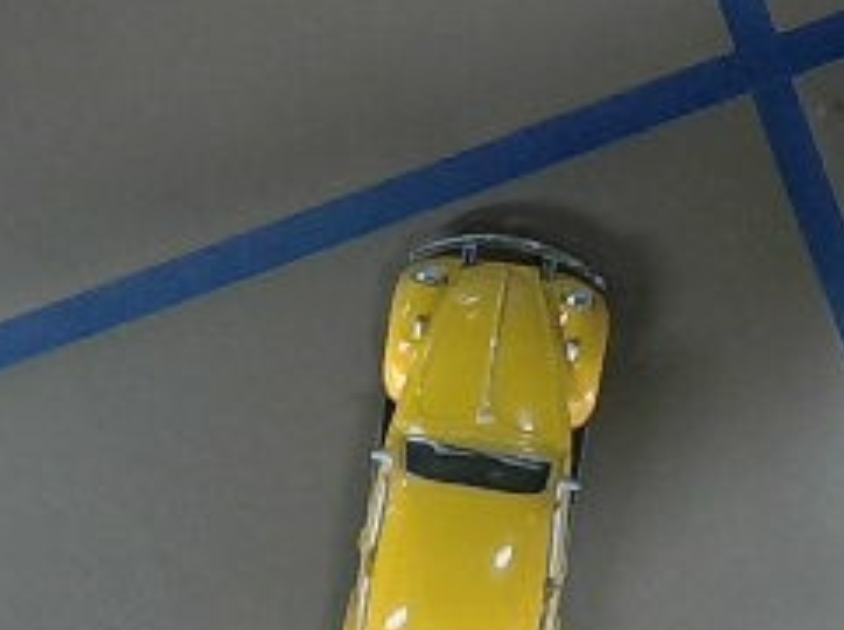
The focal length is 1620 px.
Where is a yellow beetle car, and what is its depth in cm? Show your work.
Location: (495, 344)
Opposite edges: (371, 495), (565, 526)
Span in pixels = sqrt((565 - 371)**2 + (526 - 495)**2) = 196 px
True span ~ 4.1 cm
Distance from the camera = focal length * true span / span in pixels = 1620 * 4.1 / 196 = 33.9 cm
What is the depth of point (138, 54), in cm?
34.8
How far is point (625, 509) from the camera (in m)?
0.36
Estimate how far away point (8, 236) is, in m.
0.35
